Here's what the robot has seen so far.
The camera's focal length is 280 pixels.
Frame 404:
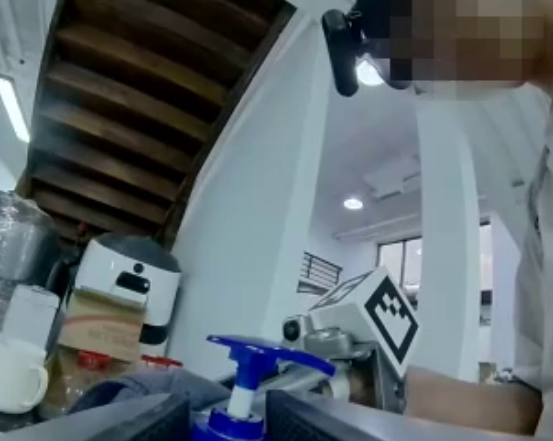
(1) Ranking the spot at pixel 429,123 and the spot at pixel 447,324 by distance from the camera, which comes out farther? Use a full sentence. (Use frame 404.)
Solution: Looking at the spot at pixel 429,123 and the spot at pixel 447,324, the one further back is the spot at pixel 429,123.
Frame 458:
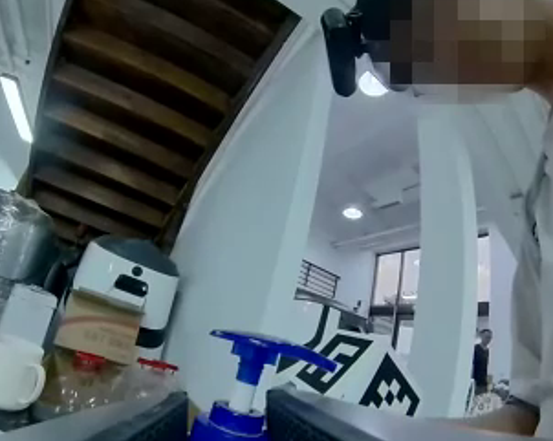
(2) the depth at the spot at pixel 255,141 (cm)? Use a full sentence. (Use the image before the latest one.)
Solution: Relative to the camera, the spot at pixel 255,141 sits at a depth of 157 centimetres.
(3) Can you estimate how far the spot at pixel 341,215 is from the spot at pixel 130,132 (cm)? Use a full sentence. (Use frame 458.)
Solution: distance from the spot at pixel 130,132 to the spot at pixel 341,215 is roughly 614 centimetres
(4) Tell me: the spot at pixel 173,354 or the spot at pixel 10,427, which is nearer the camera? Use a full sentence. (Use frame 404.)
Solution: For the spot at pixel 173,354 versus the spot at pixel 10,427, closer to the camera is the spot at pixel 10,427.
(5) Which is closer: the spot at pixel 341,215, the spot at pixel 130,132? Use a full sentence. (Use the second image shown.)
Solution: Looking at the spot at pixel 341,215 and the spot at pixel 130,132, the camera sits closer to the spot at pixel 130,132.
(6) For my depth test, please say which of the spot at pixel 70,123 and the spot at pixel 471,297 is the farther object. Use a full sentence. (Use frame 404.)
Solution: As for the spot at pixel 70,123 and the spot at pixel 471,297, the farther away is the spot at pixel 70,123.
